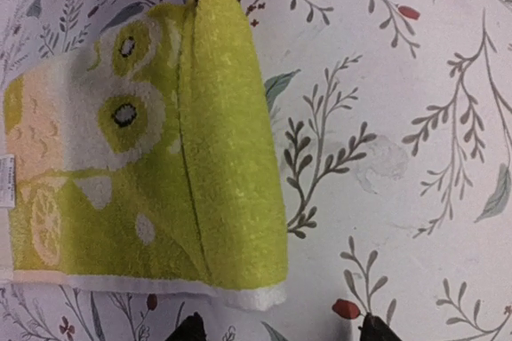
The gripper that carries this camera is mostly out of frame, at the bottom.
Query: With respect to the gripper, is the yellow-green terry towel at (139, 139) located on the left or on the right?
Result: Left.
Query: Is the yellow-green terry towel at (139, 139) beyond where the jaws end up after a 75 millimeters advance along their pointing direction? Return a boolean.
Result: False
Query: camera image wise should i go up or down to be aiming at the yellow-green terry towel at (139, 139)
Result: Up.
